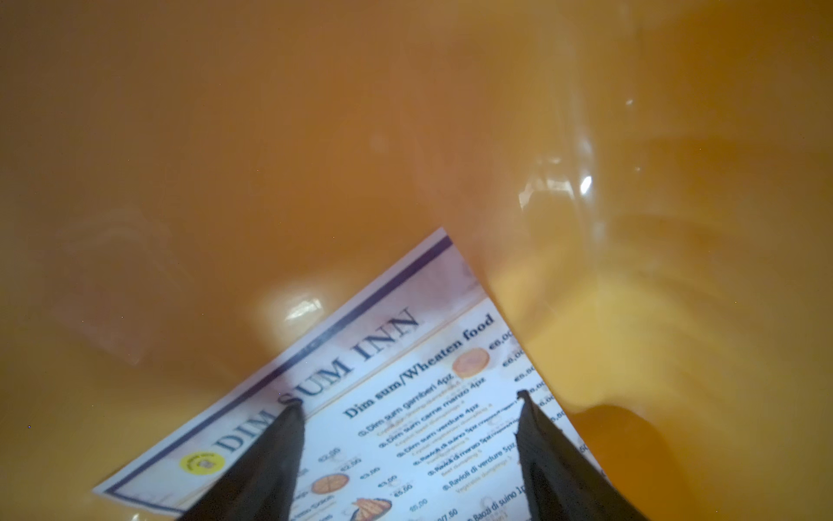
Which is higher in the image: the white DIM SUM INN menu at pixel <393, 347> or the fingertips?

The white DIM SUM INN menu at pixel <393, 347>

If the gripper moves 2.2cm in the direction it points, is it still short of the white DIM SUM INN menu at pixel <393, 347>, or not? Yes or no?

No

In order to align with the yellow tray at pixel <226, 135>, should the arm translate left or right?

Left

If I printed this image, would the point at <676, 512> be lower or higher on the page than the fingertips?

Lower

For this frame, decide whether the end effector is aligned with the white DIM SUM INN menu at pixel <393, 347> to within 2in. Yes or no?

Yes

